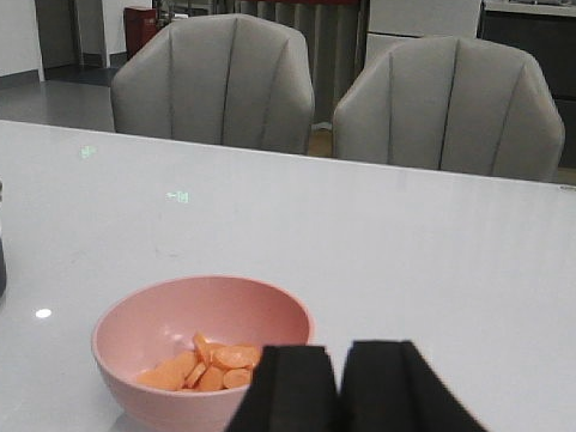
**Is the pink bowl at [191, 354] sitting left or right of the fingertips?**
left

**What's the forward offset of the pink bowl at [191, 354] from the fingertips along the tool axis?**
approx. 10.1 in

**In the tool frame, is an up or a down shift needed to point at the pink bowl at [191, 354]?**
down

